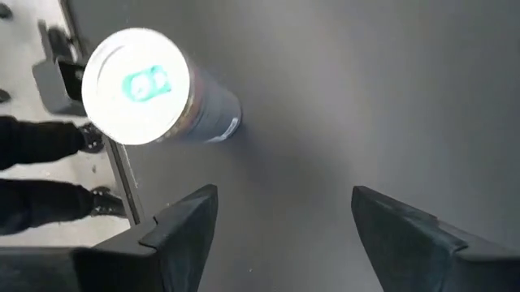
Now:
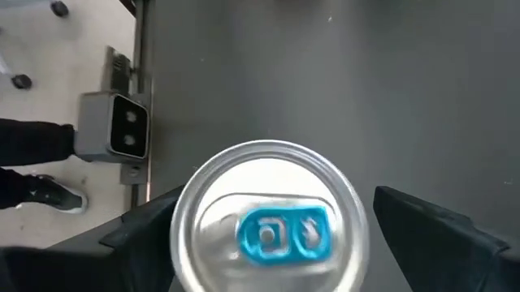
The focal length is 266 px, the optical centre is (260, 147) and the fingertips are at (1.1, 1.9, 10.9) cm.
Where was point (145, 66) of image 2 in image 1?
[81, 32]
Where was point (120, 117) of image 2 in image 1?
[69, 77]
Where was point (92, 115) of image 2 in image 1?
[47, 81]
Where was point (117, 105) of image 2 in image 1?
[63, 68]
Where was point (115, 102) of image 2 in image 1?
[60, 65]
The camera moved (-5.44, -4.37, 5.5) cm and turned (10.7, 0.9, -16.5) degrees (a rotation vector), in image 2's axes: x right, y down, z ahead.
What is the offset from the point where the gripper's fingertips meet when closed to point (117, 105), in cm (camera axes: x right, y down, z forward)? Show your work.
In image 1: (63, 68)
Lens distortion: small, but the shift is too small to rely on once the turn is undone
Depth by eye ≈ 18.6 cm
Right of the camera = (x − centre x) × depth / focal length = (117 − 260) × 18.6 / 266 = -10.0 cm
Down from the camera = (y − centre y) × depth / focal length = (105 − 147) × 18.6 / 266 = -2.9 cm
From the fingertips = (right, down, depth) − fingertips = (-10.0, -2.9, 18.6) − (1.1, 1.9, 10.9) = (-11.1, -4.8, 7.7) cm
Would the fingertips close on that exact spot? no
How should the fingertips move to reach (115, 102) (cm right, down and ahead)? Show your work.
In image 1: (60, 65)
Lens distortion: small
With the camera's turn undone = (60, 65) rotated by (-10.7, -0.9, 16.5) degrees = (88, 65)
Parallax in y = 65 − 102 = -37 px
Pixels from centre = 65 − 147 = -82 px
Depth = (focal length × move down − pixels from centre × move ahead) / parallax = (266 × (-4.37) − (-82) × 5.5) / (-37) = (-1162.42 − (-451)) / (-37) = -711.42 / (-37) = 19.2 cm
Right of the camera = (x − centre x) × depth / focal length = (115 − 260) × 19.2 / 266 = -10.5 cm
Down from the camera = (y − centre y) × depth / focal length = (102 − 147) × 19.2 / 266 = -3.2 cm
From the fingertips = (right, down, depth) − fingertips = (-10.5, -3.2, 19.2) − (1.1, 1.9, 10.9) = (-11.6, -5.1, 8.3) cm
Would the fingertips close on that exact spot? no
